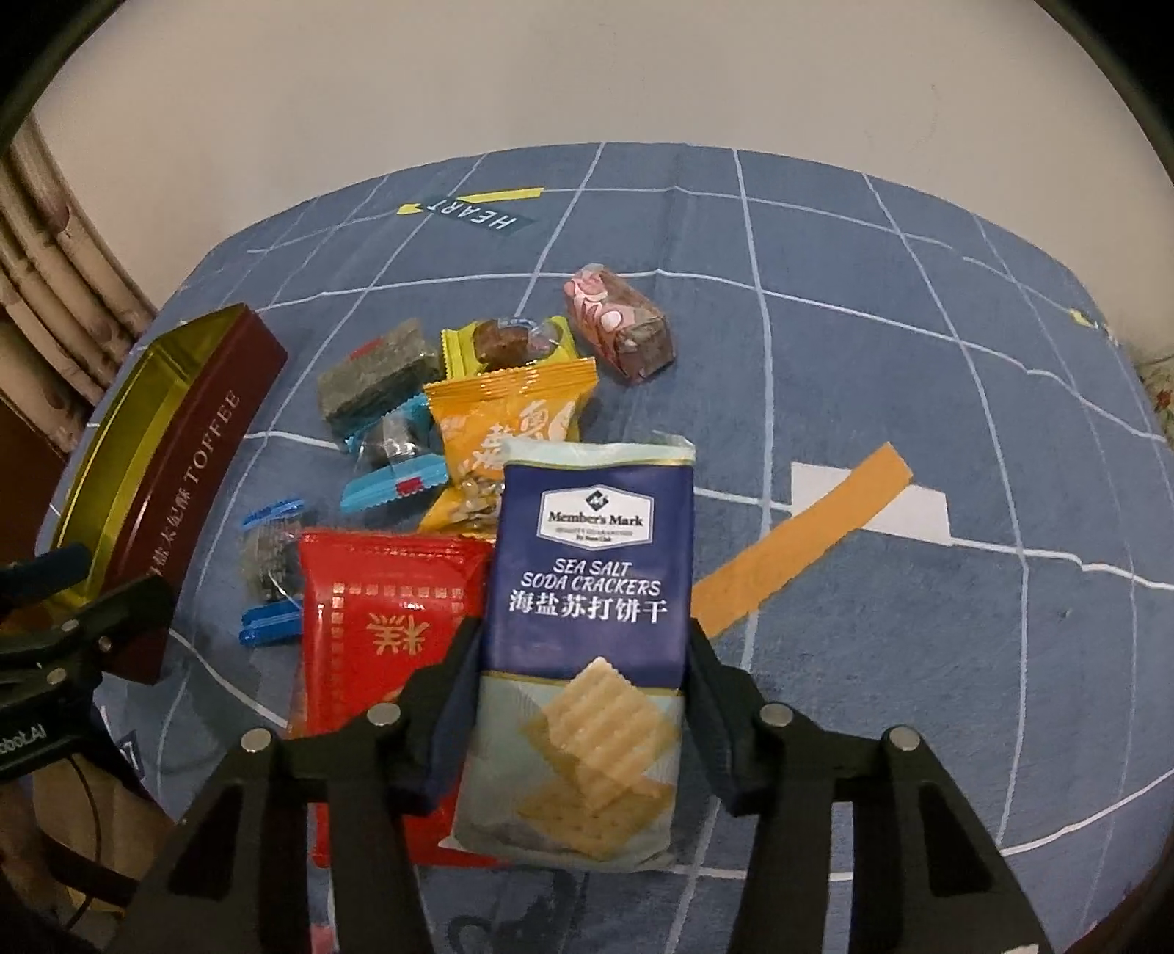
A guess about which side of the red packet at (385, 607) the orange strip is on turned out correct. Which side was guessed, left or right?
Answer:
Right
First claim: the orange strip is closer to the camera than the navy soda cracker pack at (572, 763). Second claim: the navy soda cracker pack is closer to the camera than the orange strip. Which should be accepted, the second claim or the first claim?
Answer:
The second claim
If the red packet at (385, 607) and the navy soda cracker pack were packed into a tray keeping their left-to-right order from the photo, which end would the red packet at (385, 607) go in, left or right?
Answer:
Left
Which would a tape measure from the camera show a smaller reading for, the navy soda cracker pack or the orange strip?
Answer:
The navy soda cracker pack
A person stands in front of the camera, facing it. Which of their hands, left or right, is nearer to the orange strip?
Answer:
Left
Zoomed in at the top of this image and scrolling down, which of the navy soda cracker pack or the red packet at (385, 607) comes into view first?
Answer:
The red packet
